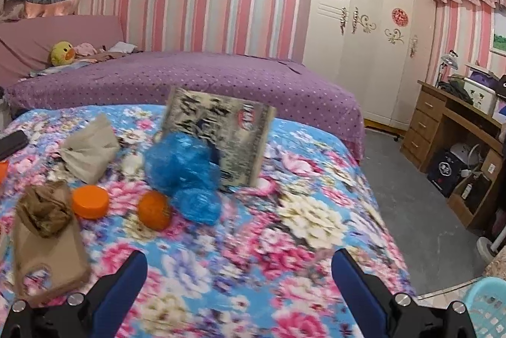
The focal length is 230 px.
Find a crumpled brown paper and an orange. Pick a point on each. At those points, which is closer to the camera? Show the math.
Crumpled brown paper: at (44, 206), depth: about 14.6 cm
Orange: at (154, 210), depth: about 18.6 cm
Comparison: 14.6 < 18.6
Closer to the camera: crumpled brown paper
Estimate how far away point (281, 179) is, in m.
0.27
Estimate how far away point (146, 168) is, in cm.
20.3
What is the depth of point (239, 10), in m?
2.19
